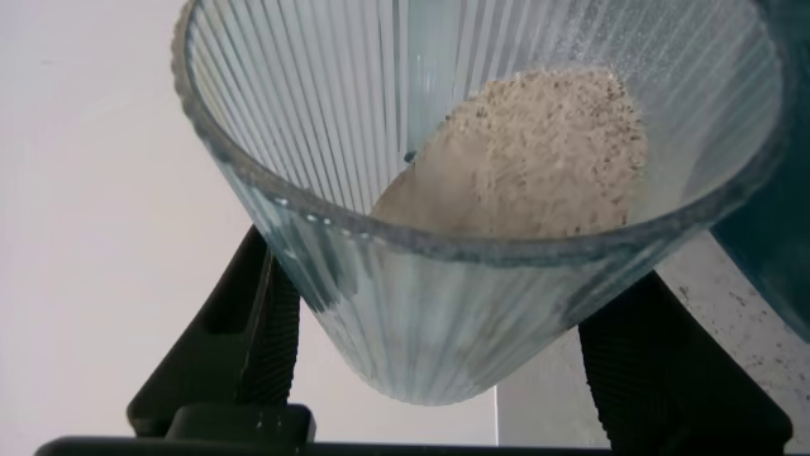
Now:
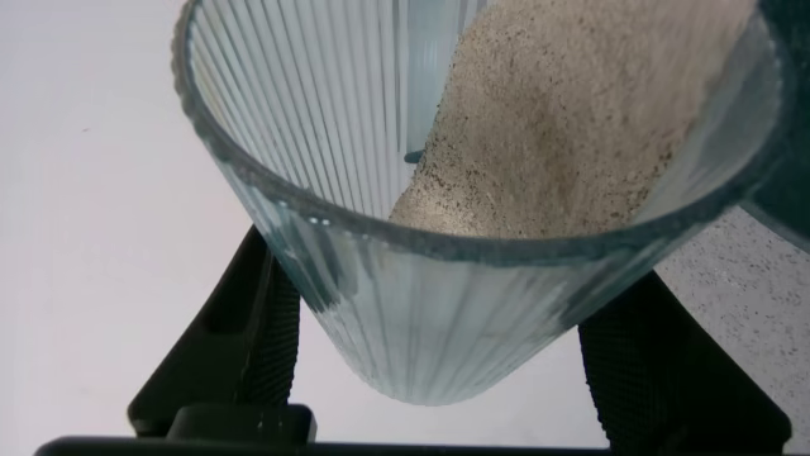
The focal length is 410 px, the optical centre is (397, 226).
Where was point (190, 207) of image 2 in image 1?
[135, 181]
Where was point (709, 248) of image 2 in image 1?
hidden
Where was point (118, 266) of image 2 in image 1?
[19, 226]
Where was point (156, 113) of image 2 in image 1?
[130, 70]
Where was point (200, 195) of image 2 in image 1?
[151, 172]
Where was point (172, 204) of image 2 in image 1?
[114, 173]
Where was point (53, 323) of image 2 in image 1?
out of view
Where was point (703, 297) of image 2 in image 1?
hidden
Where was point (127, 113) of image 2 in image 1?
[96, 59]
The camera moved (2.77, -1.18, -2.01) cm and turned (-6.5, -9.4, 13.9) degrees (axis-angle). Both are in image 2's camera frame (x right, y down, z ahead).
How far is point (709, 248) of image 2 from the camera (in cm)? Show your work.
Match in image 1: hidden, so can't triangulate
Depth ≈ 28.2 cm
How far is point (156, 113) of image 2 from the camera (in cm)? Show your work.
Match in image 1: (130, 70)
Lens distortion: small
With the camera's turn undone = (130, 70) rotated by (6.5, 9.4, -13.9) degrees = (176, 91)
Disparity in y = 91 - 113 = -22 px
Pixels from centre = 91 - 226 = -135 px
Depth = (focal length × move down - pixels from centre × move ahead) / disparity = (410 × (-1.18) - (-135) × (-2.01)) / (-22) = (-483.8 - 271.35) / (-22) = -755.15 / (-22) = 34.3 cm
